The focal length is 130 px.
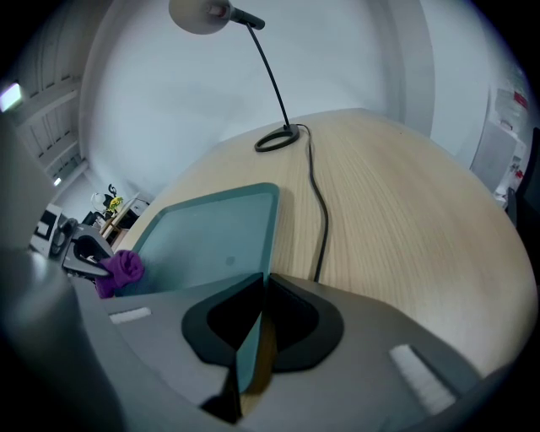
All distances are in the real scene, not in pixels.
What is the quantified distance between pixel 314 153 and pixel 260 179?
127 mm

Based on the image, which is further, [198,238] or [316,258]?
[198,238]

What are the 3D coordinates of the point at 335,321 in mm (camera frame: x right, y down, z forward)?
(29, 47, 42)

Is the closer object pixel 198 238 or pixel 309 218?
pixel 309 218

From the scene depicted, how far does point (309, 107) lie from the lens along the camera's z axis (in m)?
0.578

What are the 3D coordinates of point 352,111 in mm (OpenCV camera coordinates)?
(395, -490, 447)

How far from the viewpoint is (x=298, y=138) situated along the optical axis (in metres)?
0.335

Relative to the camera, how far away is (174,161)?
1021mm

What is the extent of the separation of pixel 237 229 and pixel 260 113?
80.2 cm

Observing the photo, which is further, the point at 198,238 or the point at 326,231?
the point at 198,238

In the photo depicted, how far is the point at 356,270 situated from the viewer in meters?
0.086

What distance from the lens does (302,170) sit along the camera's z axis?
209 millimetres

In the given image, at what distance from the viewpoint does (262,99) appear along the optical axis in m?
0.594

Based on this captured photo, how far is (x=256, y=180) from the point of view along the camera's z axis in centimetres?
23.7

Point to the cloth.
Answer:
(123, 271)

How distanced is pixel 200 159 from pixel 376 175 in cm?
77.7

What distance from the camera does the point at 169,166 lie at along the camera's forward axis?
1.079 metres

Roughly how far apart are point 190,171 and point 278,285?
633 millimetres
